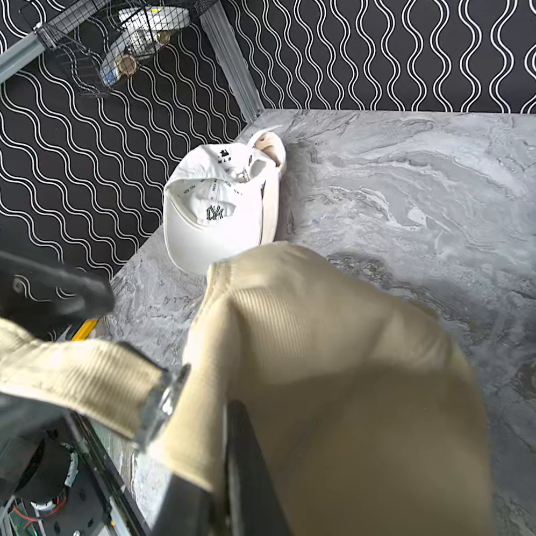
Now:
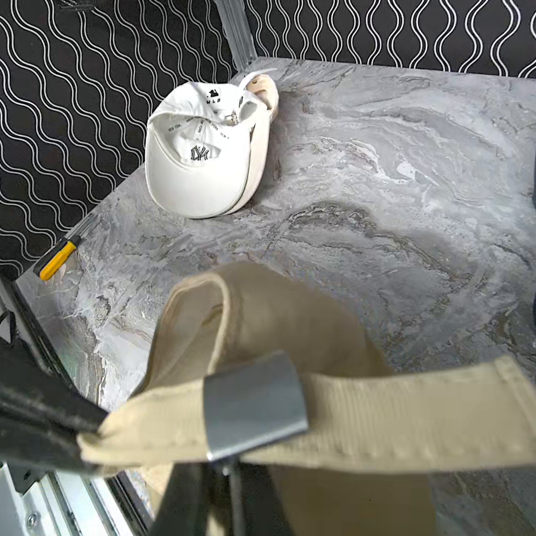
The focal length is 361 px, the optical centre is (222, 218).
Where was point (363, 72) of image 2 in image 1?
[366, 118]
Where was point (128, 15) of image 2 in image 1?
[141, 90]
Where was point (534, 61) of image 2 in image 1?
[534, 96]
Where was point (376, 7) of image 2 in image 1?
[372, 57]
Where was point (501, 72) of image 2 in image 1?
[503, 108]
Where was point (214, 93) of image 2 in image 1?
[225, 152]
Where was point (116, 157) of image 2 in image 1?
[138, 218]
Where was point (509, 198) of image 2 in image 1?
[523, 240]
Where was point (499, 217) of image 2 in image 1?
[515, 261]
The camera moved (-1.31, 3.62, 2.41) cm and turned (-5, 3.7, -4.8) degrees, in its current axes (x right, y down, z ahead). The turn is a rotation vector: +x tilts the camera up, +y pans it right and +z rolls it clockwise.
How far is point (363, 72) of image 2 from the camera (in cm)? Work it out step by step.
Match in image 1: (366, 118)
Lens distortion: small, but non-square pixels can throw off triangulation
Depth by eye ~ 70.2 cm
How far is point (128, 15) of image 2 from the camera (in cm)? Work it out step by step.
Match in image 1: (141, 90)
Lens distortion: small, but non-square pixels can throw off triangulation
Depth by eye ~ 73.3 cm
